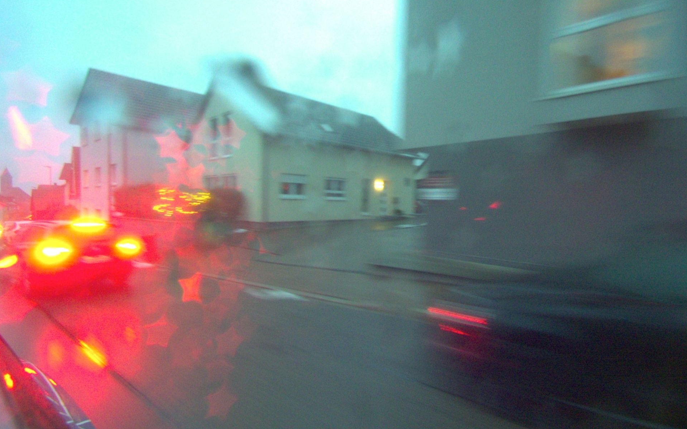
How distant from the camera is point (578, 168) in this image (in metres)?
6.01

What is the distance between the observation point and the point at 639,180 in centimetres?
545

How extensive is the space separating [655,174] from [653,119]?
0.77 m

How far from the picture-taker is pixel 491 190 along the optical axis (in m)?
7.09

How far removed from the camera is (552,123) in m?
6.26

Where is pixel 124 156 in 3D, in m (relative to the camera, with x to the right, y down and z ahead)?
(-11.97, -3.07, 19.48)

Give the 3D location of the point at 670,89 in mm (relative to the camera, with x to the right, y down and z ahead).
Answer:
(4212, -1572, 4678)

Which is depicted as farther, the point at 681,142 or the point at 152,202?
the point at 152,202

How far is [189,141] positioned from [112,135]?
4.41m

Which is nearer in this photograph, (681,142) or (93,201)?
(681,142)

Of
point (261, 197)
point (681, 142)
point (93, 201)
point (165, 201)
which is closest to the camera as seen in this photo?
point (681, 142)

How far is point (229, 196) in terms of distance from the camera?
15650 millimetres

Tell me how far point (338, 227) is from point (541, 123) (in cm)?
1106

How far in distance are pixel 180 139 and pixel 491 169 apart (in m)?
19.8

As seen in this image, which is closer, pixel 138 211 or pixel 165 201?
pixel 165 201

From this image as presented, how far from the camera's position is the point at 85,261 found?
6810 millimetres

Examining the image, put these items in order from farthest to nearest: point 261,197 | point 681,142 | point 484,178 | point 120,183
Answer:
point 120,183, point 261,197, point 484,178, point 681,142

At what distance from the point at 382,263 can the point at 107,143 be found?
68.8ft

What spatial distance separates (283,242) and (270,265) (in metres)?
3.07

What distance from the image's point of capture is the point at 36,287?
6592 millimetres

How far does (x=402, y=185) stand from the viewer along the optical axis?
76.5 ft

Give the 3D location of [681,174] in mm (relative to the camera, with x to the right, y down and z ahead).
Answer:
(4749, -540, 5110)

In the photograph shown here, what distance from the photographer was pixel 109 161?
21.0m
